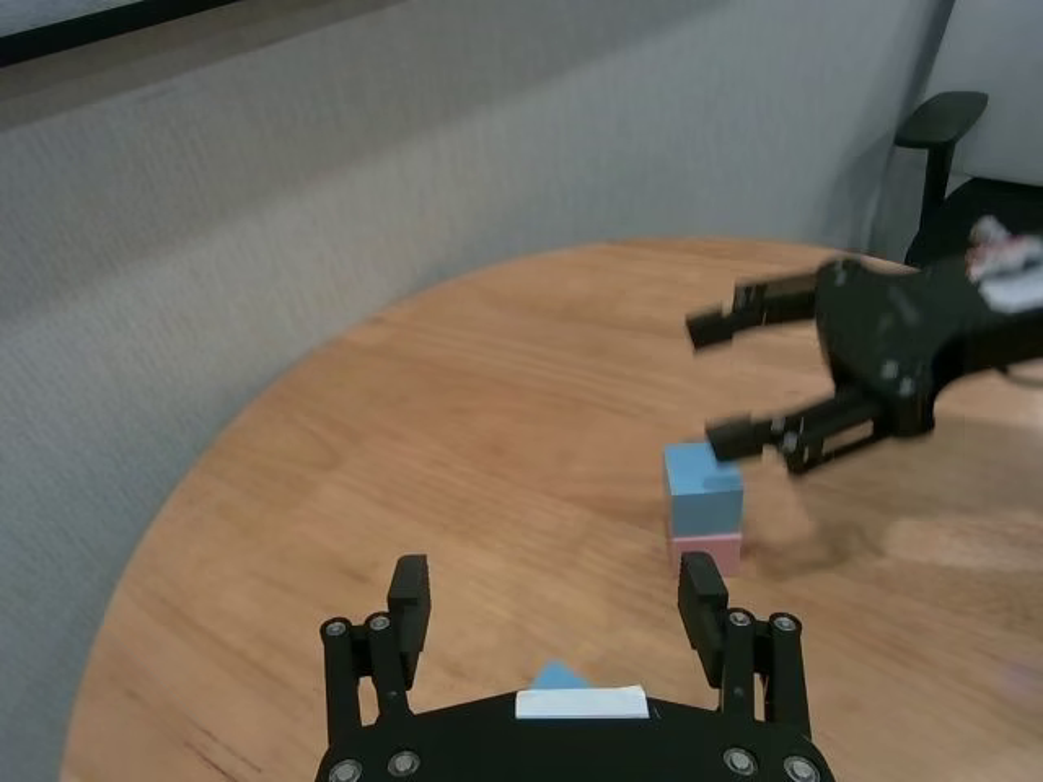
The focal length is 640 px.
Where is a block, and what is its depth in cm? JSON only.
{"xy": [704, 487], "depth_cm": 27.2}
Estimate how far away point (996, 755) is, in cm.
23.3
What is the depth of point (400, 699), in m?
0.127
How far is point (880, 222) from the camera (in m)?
1.326
